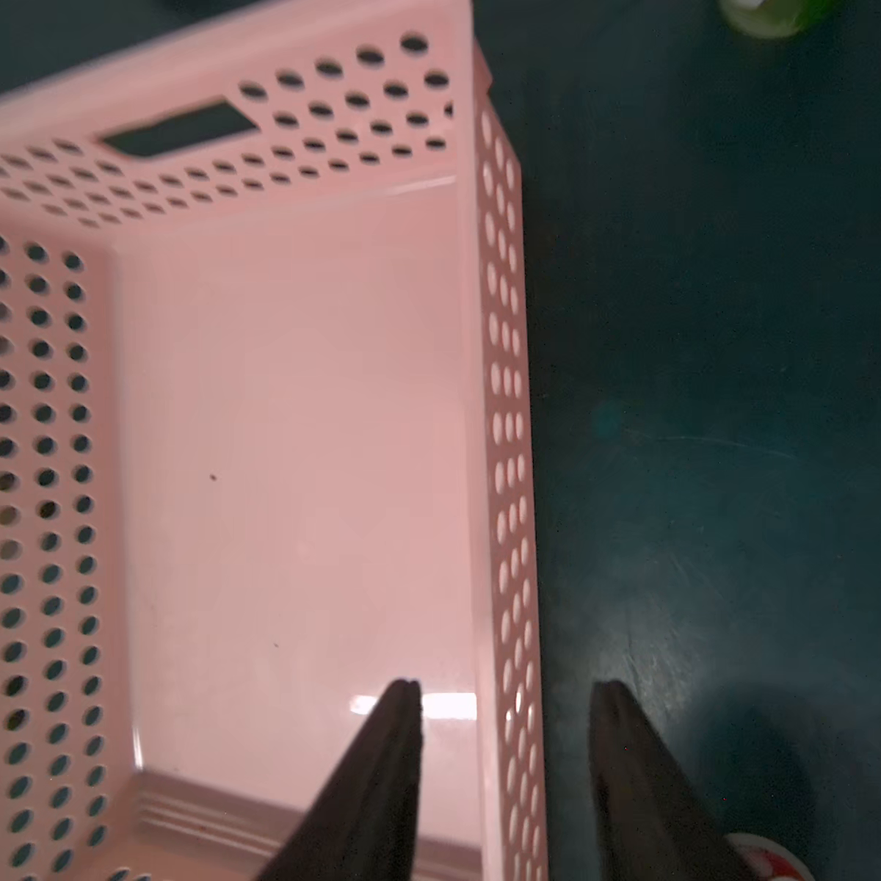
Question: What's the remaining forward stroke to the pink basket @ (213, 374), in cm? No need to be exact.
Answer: Roughly 17 cm ahead of the tips.

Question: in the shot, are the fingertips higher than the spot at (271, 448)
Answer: No.

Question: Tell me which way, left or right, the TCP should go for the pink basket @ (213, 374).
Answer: I'm going with left.

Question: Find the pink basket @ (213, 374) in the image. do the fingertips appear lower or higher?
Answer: In the image, the fingertips appear lower than the pink basket @ (213, 374).

